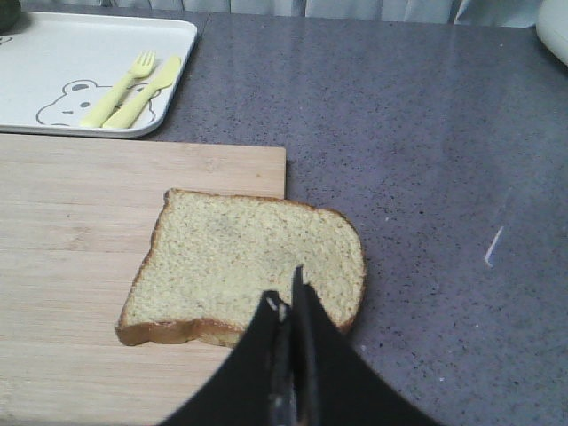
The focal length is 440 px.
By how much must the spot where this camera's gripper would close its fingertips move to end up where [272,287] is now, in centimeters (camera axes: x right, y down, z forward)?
(-0.9, 2.0, 15.0)

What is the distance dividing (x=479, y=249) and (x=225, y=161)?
217mm

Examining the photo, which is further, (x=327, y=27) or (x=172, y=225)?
(x=327, y=27)

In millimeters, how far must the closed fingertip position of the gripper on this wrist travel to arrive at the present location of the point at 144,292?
167

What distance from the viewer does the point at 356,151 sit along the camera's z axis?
1.404ft

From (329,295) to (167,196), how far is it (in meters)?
0.138

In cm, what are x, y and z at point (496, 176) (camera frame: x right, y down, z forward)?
(20.1, -2.5, 41.0)

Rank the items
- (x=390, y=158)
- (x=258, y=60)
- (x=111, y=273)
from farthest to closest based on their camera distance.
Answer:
(x=258, y=60), (x=390, y=158), (x=111, y=273)

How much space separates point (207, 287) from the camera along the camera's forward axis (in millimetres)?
264

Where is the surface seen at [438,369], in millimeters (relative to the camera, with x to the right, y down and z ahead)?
(96, 101, 268)

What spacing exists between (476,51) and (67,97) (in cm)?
52.5

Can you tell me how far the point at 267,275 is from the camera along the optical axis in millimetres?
273

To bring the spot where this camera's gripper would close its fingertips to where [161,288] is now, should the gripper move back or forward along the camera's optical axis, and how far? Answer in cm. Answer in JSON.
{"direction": "forward", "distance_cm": 14.5}

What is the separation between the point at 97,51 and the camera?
54.8 cm

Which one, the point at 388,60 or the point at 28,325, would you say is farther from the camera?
the point at 388,60

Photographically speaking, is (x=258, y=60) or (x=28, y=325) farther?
(x=258, y=60)

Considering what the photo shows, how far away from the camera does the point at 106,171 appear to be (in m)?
0.362

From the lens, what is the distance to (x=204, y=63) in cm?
54.8

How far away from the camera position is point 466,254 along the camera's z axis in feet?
1.106

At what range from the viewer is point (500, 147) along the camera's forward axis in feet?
1.455

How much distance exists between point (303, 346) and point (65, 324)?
22.6 cm

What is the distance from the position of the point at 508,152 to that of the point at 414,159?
3.88 inches

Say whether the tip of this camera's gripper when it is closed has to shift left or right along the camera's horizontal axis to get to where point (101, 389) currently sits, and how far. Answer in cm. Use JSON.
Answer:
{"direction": "left", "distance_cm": 9.9}

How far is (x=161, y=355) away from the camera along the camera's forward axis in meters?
0.250

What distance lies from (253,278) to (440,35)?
1.762 ft

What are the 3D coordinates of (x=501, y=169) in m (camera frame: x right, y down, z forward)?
(0.209, -0.031, 0.417)

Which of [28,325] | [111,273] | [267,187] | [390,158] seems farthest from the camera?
[390,158]
